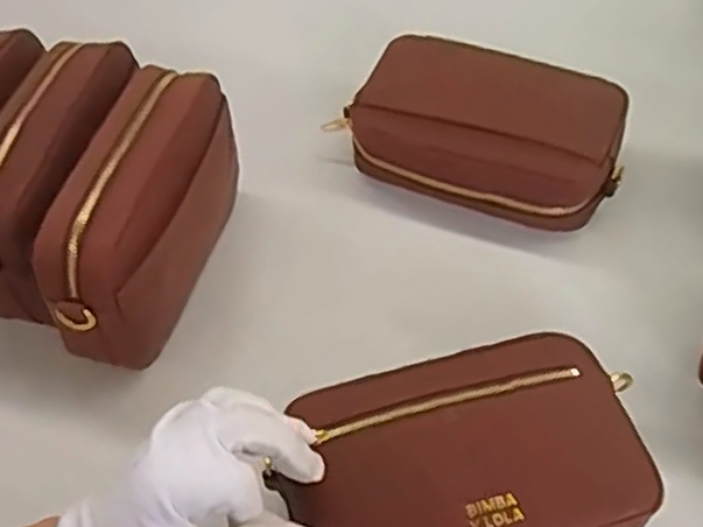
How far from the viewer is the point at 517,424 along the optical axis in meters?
0.43

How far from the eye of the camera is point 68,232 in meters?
0.46

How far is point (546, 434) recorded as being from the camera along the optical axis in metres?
0.43

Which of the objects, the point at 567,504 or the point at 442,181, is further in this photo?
the point at 442,181

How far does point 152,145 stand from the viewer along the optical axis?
0.49 meters

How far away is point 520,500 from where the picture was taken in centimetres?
40.7

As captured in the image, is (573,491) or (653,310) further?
(653,310)

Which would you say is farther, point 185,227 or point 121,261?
point 185,227

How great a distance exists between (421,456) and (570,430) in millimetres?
81

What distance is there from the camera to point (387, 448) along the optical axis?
1.399 ft

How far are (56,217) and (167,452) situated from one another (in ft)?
0.55

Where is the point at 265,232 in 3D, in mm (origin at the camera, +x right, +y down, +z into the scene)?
(-68, -23, 617)

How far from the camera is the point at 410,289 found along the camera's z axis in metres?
0.59

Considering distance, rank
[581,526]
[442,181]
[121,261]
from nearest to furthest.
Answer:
[581,526] < [121,261] < [442,181]

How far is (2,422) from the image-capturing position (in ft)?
1.74

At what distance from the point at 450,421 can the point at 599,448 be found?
7.9cm

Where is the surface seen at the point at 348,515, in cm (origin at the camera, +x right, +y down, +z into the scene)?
(-0.2, 13.2, 41.0)

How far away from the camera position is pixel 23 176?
1.598 ft

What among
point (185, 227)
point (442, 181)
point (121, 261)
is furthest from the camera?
point (442, 181)

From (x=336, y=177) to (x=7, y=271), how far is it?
0.847ft

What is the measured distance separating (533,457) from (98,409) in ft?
0.94

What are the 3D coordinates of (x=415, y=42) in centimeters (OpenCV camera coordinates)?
(5.0, -17.5, 64.4)
